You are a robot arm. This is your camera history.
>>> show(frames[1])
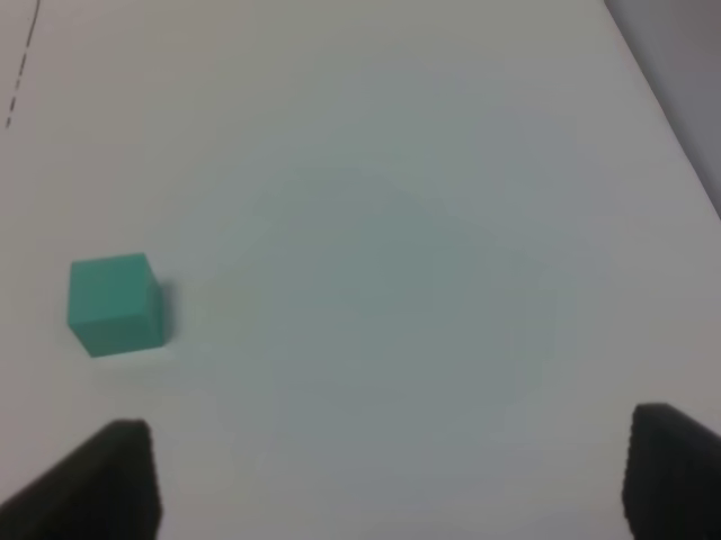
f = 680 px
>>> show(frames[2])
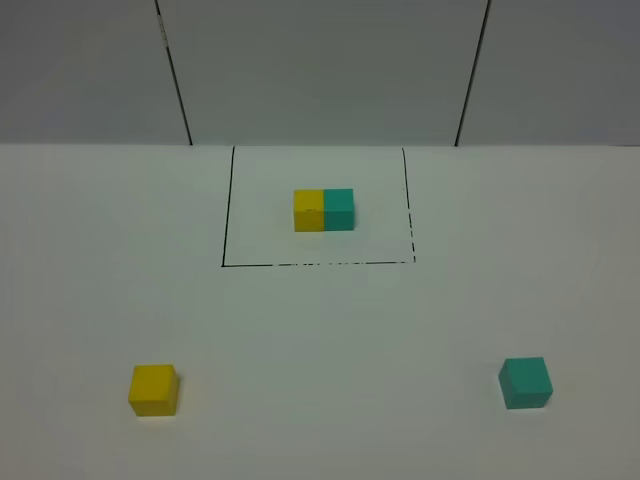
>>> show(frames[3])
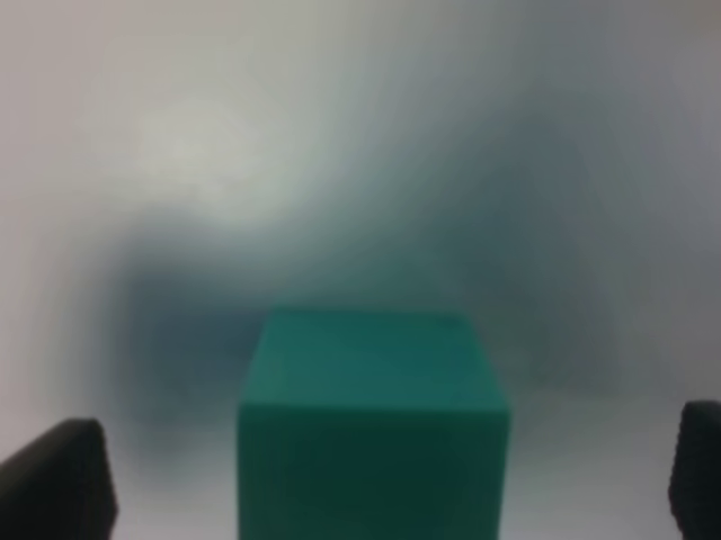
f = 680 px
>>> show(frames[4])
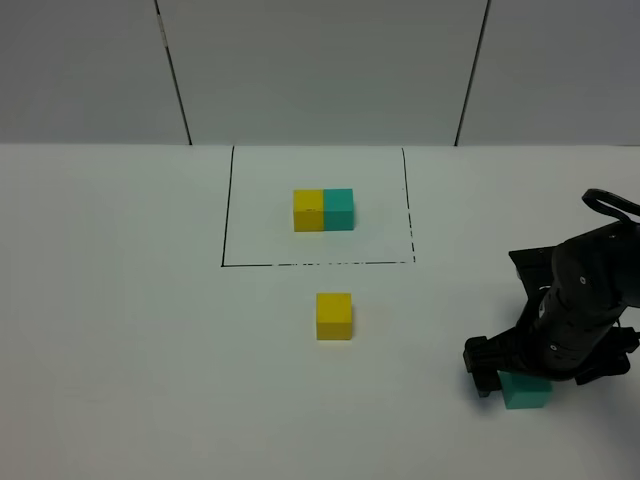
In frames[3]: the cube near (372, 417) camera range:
11 cm
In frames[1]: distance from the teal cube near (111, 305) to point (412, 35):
36 cm
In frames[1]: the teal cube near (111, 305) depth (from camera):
38 cm
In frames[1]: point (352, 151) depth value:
51 cm
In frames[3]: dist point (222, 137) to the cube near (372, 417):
7 cm
